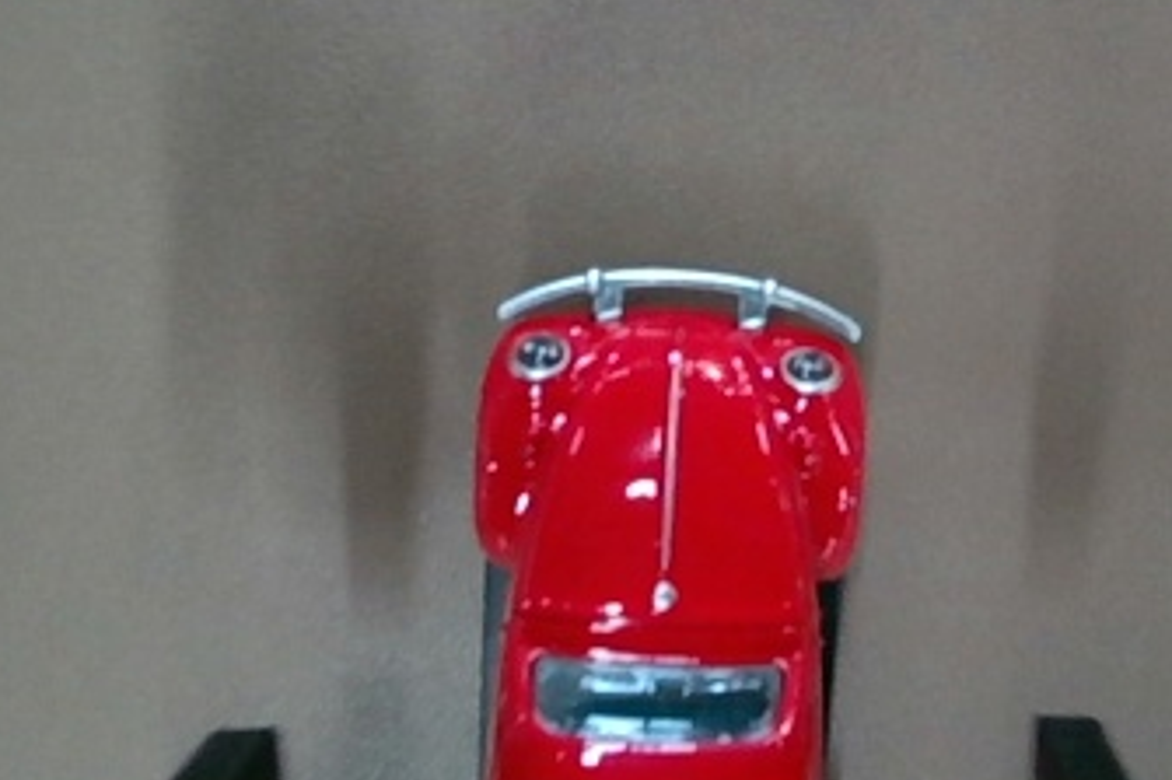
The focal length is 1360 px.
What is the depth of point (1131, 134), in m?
0.168
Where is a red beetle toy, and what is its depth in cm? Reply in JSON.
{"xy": [659, 652], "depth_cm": 13.9}
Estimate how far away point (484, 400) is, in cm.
15.0
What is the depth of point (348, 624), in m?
0.170
